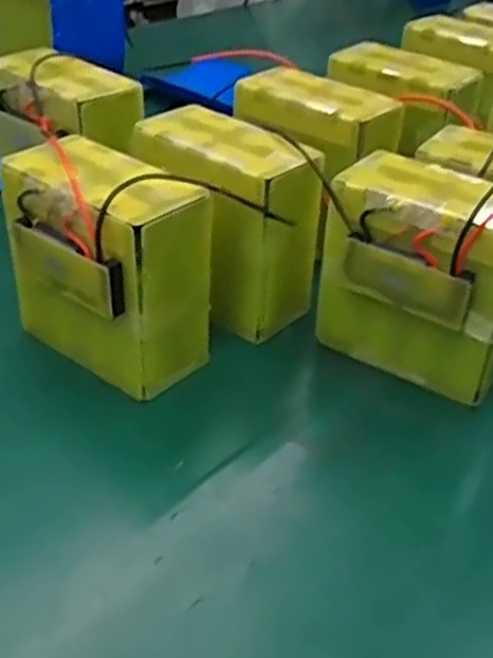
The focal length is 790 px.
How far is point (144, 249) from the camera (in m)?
0.53
